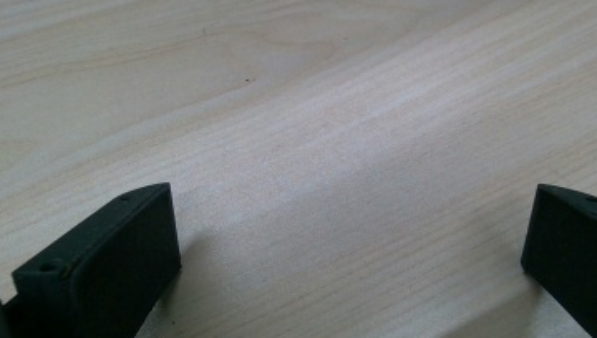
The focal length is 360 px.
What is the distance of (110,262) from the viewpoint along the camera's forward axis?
64mm

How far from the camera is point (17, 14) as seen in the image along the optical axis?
5.98 inches

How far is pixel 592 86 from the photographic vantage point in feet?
0.397

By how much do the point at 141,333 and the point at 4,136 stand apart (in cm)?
8.5

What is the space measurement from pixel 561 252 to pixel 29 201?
0.144m

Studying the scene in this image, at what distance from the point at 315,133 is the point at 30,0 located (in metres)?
0.135

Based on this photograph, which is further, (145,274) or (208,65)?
(208,65)

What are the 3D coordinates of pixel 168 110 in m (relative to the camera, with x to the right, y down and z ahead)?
(-0.044, -0.020, 0.126)

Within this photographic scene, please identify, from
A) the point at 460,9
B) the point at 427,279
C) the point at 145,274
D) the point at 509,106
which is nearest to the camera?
the point at 145,274

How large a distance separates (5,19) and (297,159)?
0.441 feet

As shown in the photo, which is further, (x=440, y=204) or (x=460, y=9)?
(x=460, y=9)

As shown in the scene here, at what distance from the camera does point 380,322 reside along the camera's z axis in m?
0.091

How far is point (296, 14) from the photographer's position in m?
0.144

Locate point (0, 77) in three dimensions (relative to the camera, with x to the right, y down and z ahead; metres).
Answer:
(-0.108, -0.033, 0.137)

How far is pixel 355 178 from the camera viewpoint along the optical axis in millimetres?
110

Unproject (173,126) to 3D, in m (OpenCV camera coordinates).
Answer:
(-0.042, -0.014, 0.123)

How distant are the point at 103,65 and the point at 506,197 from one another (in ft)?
0.479

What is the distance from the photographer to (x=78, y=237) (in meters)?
0.064

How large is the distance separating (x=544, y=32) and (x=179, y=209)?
5.80 inches

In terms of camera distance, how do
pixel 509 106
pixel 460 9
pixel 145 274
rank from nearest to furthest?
pixel 145 274 < pixel 509 106 < pixel 460 9

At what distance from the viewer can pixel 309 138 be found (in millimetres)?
118

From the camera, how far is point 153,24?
14.6cm

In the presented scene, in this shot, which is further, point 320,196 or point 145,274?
point 320,196
